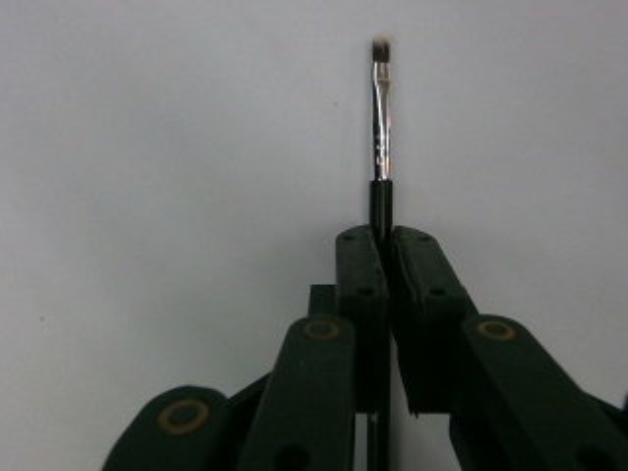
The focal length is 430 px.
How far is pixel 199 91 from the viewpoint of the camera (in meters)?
0.112

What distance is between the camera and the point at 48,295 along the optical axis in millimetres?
115

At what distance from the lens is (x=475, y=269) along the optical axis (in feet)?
0.353

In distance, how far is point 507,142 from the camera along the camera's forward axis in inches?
4.20

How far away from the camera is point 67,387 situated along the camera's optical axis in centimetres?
11.5

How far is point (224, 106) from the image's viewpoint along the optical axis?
11.2 cm

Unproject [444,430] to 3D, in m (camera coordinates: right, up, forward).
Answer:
(0.032, -0.048, 0.103)

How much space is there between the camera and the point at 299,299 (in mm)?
111

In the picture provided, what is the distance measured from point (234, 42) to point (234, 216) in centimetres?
4.5

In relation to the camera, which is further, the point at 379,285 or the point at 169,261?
the point at 169,261

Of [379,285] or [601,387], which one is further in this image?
[601,387]

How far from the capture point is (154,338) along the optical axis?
11.3 cm

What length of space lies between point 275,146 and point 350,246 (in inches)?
1.56

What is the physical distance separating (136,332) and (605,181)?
0.128 metres

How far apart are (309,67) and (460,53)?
0.039 m

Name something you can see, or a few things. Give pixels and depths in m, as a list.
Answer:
- thin brush (381,118): 0.109 m

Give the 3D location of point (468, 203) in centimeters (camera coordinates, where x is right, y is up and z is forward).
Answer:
(4.0, 0.8, 10.8)
